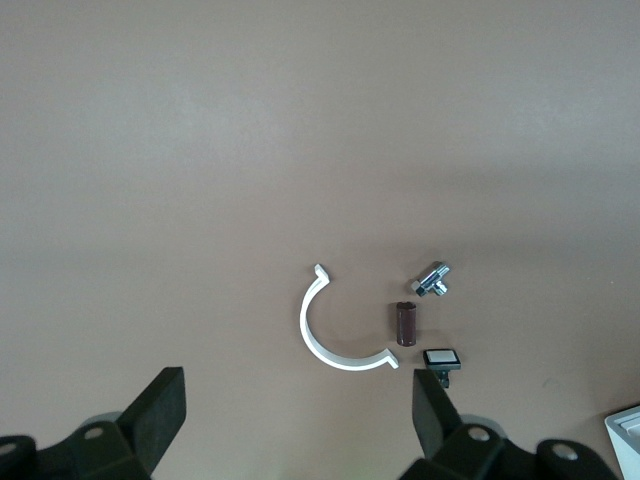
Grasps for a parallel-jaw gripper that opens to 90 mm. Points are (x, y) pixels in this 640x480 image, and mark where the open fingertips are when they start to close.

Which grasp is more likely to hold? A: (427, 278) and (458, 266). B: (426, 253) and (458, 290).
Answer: B

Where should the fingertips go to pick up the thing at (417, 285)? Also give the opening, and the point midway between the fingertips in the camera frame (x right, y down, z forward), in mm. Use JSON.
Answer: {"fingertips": [[421, 267], [446, 294]], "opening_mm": 59, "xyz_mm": [165, 55, 578]}

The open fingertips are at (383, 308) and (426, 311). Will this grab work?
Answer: Yes

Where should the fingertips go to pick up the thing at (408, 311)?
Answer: [[390, 322], [420, 321]]

